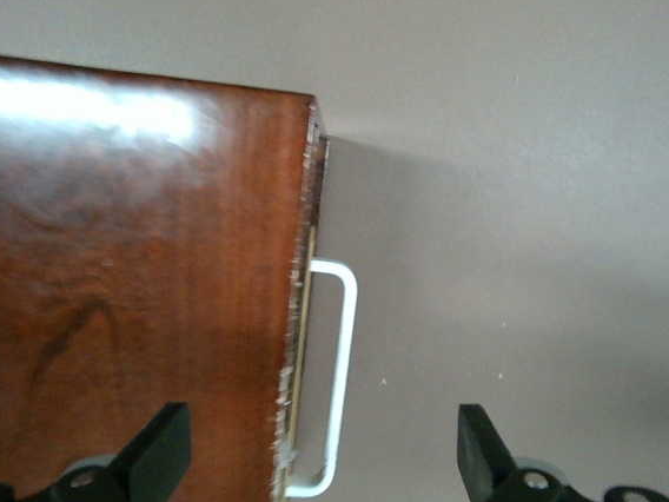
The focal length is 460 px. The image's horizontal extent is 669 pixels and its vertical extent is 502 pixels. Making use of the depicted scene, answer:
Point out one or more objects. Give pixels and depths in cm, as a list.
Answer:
- white handle [339,369]: 46.3 cm

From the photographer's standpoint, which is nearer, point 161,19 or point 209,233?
point 209,233

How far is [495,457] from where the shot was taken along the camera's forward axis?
0.372 feet

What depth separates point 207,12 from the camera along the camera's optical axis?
41.4 centimetres

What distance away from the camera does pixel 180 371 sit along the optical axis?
0.794ft

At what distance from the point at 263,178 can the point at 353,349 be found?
10.89 inches

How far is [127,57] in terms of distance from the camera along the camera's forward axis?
1.383ft

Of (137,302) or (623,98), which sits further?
(623,98)

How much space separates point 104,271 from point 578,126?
0.419m

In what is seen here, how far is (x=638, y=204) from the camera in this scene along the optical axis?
436 millimetres

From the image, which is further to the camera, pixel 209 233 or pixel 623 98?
pixel 623 98

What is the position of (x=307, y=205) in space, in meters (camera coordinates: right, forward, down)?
(-0.014, 0.239, -0.024)

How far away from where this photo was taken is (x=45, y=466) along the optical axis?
0.252 metres

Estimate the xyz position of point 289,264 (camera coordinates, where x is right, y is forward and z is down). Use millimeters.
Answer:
(-23, 233, 7)

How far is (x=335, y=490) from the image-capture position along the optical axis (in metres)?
0.486

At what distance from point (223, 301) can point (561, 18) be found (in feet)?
1.308

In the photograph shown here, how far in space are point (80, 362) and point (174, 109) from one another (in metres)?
0.140

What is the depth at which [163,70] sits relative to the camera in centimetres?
42.2
